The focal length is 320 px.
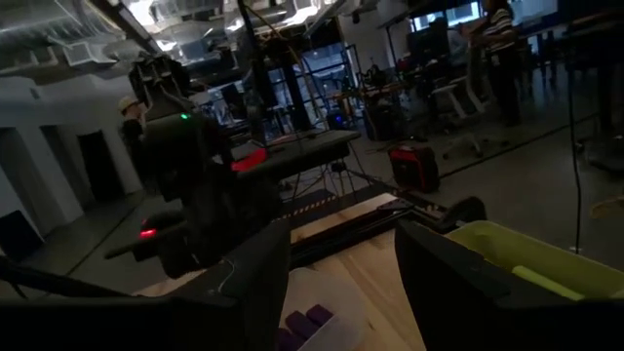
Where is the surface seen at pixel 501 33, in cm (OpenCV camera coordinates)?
(187.9, -143.2, 314.8)

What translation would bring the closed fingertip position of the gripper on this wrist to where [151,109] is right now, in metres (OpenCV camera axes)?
(-0.189, -0.091, 0.236)

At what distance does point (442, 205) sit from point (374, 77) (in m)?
2.85

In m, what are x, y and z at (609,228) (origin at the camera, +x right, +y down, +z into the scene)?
(1.588, 0.282, 1.687)

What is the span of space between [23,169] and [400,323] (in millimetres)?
5922

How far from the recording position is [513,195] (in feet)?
7.49

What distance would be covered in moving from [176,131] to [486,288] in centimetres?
32.0

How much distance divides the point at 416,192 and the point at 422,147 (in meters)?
0.41

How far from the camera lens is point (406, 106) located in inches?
177.93

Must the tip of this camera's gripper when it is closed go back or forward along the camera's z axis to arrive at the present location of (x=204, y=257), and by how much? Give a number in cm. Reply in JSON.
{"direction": "forward", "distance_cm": 21.9}

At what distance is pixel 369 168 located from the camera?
3.69 meters

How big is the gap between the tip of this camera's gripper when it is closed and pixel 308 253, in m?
0.51

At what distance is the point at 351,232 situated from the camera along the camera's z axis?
651 mm

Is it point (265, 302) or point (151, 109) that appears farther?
point (151, 109)

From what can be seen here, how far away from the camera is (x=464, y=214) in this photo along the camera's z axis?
0.56 m

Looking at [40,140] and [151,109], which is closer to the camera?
[151,109]

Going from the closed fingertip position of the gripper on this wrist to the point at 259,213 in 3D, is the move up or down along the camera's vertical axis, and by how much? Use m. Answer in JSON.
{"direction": "down", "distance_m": 0.036}

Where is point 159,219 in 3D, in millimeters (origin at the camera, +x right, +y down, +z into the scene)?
(-438, 123, 891)

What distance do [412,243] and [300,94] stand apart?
128.7 cm

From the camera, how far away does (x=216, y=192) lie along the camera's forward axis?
343mm

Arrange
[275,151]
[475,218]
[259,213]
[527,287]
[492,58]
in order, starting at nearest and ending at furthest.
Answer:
1. [527,287]
2. [259,213]
3. [475,218]
4. [275,151]
5. [492,58]

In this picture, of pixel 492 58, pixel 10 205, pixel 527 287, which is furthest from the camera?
pixel 10 205

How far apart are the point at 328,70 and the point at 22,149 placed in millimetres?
4581

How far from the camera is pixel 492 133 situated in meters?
3.67

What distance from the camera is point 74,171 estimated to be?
5.07 metres

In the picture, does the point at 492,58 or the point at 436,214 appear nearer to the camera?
the point at 436,214

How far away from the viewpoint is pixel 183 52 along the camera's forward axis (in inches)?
173.90
